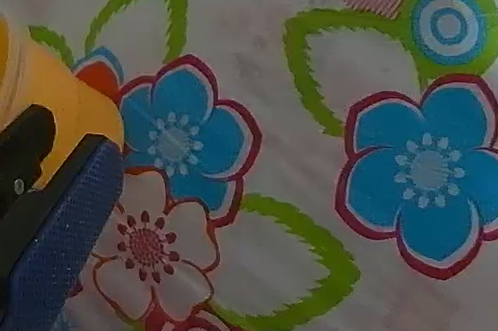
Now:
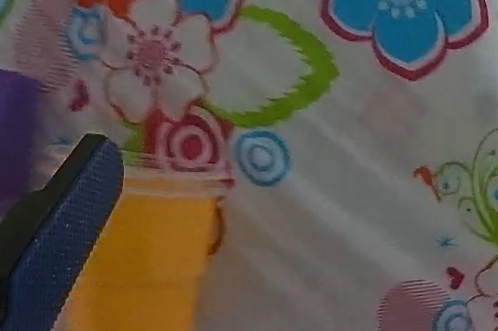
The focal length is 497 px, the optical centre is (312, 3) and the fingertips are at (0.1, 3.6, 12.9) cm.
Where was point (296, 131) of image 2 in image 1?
out of view
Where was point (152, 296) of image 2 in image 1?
out of view
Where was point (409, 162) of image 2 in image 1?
out of view
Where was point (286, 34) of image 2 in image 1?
[296, 230]
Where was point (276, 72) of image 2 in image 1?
[289, 273]
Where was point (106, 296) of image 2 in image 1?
out of view
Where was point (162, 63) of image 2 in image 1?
[158, 259]
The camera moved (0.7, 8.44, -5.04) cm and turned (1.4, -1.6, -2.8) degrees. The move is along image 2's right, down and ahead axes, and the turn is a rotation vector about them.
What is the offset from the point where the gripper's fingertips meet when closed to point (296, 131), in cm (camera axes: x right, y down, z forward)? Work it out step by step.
In image 1: out of view, so can't triangulate
Depth ≈ 21.9 cm
Right of the camera ≈ -0.7 cm
Down from the camera ≈ 5.8 cm
From the fingertips = (right, down, depth) − fingertips = (-0.7, 5.8, 21.9) − (0.1, 3.6, 12.9) = (-0.8, 2.2, 9.0) cm
Between the fingers? no
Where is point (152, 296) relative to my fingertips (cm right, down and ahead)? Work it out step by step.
In image 1: out of view, so can't triangulate
Depth ≈ 15.6 cm
Right of the camera ≈ -6.0 cm
Down from the camera ≈ 11.1 cm
From the fingertips = (right, down, depth) − fingertips = (-6.0, 11.1, 15.6) − (0.1, 3.6, 12.9) = (-6.1, 7.5, 2.7) cm
Between the fingers? no
